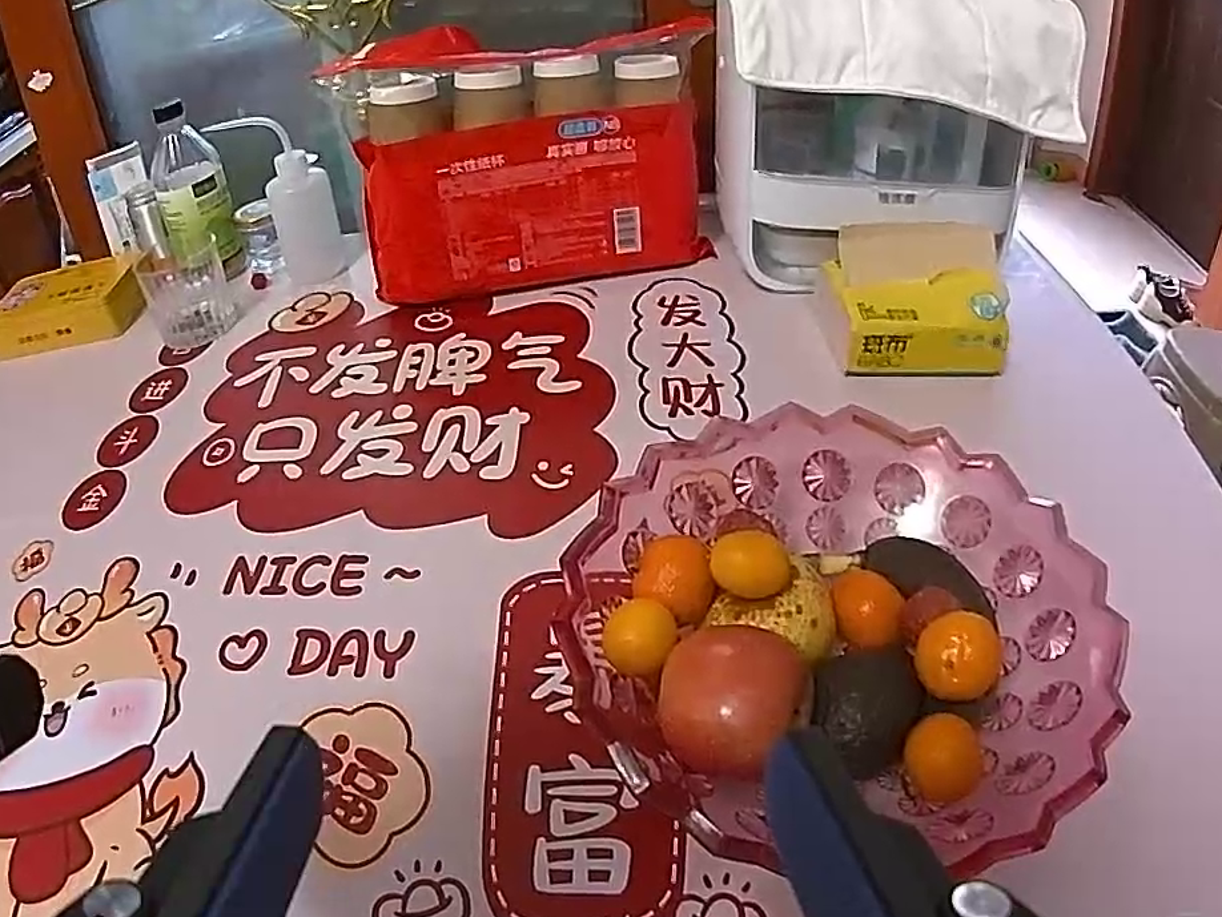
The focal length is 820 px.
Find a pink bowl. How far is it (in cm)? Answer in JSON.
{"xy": [840, 482], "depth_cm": 43.2}
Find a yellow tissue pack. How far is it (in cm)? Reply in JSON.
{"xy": [913, 296], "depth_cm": 53.5}
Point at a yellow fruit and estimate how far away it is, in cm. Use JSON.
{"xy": [640, 632], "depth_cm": 34.1}
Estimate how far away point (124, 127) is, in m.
0.74
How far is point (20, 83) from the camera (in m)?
0.67
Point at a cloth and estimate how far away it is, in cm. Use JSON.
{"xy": [824, 13], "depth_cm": 46.7}
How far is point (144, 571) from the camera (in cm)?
48.7
